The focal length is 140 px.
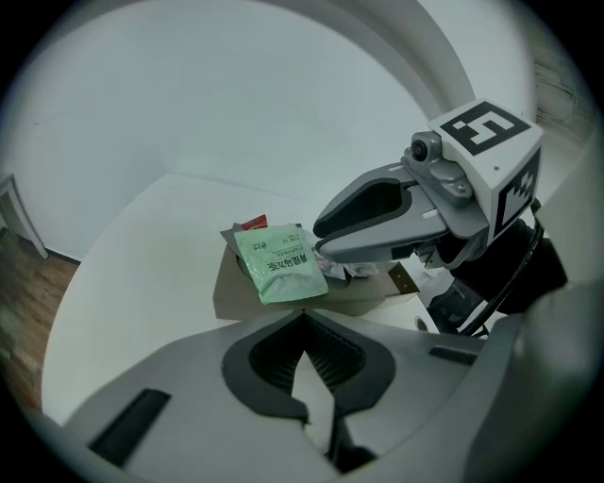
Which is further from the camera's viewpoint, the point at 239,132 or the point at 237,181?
the point at 237,181

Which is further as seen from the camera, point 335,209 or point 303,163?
point 303,163

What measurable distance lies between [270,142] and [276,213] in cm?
21.8

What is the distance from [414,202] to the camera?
90 mm

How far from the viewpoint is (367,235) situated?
10.3cm

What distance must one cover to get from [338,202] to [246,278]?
0.124 metres

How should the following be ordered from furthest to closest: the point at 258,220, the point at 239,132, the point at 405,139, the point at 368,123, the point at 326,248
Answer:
the point at 405,139 → the point at 368,123 → the point at 239,132 → the point at 258,220 → the point at 326,248

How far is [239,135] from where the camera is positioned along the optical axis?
0.330 m

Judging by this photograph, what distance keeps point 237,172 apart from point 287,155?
0.167m

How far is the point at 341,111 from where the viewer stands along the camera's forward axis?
0.337 metres

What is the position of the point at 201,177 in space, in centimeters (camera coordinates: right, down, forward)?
(-31.8, -20.1, 37.4)

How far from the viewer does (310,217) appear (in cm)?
45.3

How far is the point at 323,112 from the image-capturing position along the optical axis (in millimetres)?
333

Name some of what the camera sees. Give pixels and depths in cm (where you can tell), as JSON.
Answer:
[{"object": "desk", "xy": [133, 265]}, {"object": "cardboard box", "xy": [225, 295], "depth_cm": 11.9}, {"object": "red packet", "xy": [252, 224], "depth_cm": 19.3}, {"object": "green packet", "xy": [281, 265]}]

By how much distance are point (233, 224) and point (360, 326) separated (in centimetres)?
19.2

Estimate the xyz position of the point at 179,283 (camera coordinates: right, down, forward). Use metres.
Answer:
(-0.173, 0.060, 0.161)

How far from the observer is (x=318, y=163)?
447 millimetres

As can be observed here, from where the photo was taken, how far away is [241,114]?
0.292m
